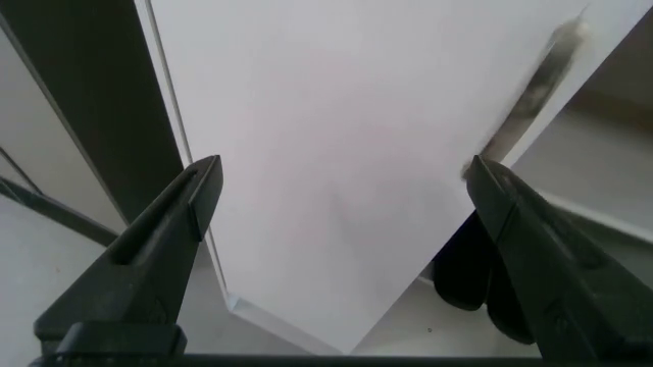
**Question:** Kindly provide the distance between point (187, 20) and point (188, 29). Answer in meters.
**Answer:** 0.007 m

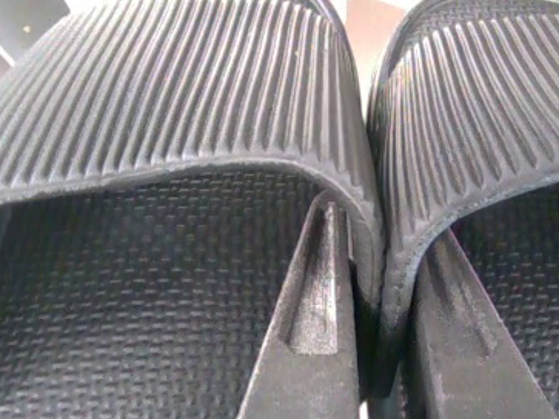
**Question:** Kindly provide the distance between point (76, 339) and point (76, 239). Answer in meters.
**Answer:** 0.024 m

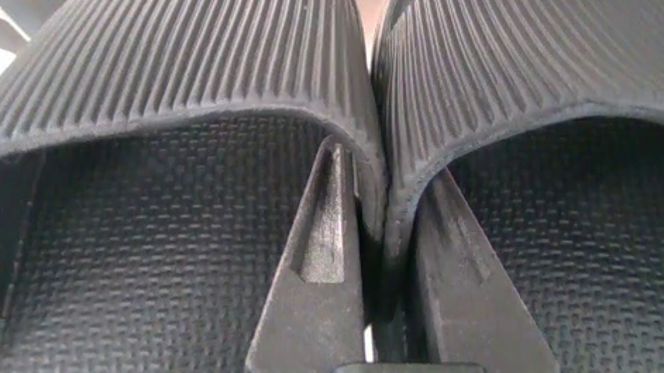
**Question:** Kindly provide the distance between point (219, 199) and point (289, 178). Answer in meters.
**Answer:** 0.022 m

